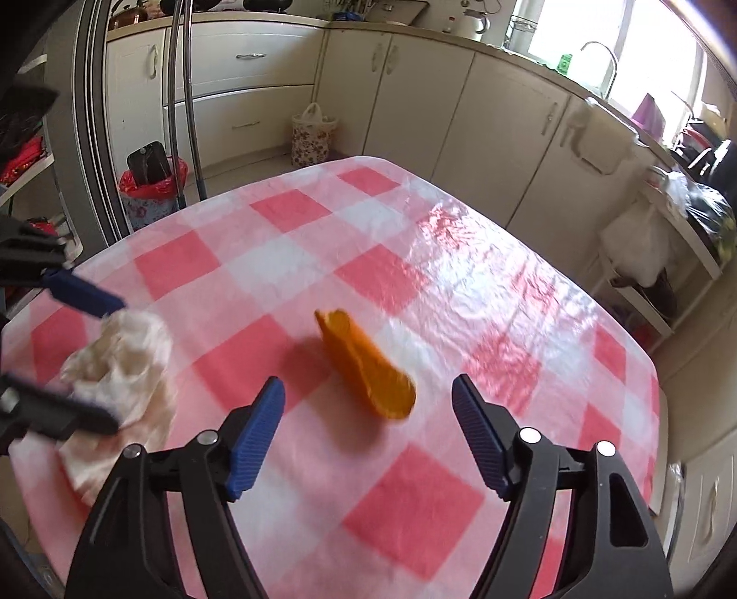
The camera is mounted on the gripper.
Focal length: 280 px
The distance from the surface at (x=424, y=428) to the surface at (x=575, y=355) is 6.4 inches.
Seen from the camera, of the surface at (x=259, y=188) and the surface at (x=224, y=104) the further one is the surface at (x=224, y=104).
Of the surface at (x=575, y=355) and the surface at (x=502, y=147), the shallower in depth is the surface at (x=575, y=355).
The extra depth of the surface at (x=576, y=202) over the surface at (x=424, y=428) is 23.2 inches.
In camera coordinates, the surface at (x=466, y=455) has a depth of 5.2 inches.
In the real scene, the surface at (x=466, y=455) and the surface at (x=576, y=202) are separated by 39.0 inches, point to point.
